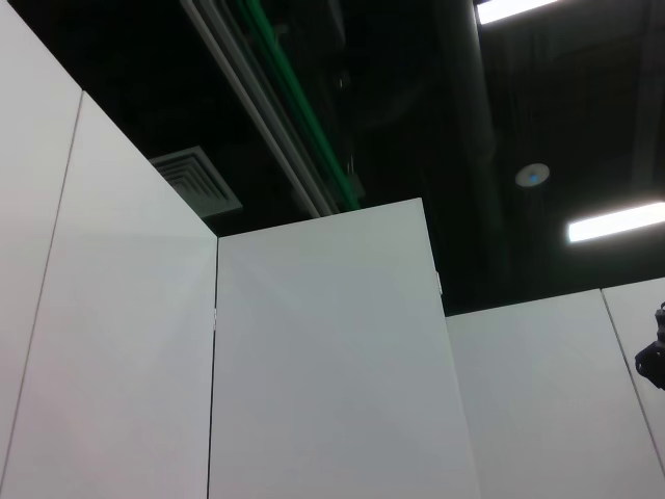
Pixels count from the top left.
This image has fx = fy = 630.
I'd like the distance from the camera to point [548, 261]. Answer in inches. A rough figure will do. It's roughly 176 in from the lens.
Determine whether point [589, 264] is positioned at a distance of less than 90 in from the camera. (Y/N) N
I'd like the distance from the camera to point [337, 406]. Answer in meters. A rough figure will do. Close to 1.01 m.
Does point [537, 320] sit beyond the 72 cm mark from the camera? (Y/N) Y
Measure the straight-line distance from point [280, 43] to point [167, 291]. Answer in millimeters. 1984 mm
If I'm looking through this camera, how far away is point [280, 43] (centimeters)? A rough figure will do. Depth: 276 cm.
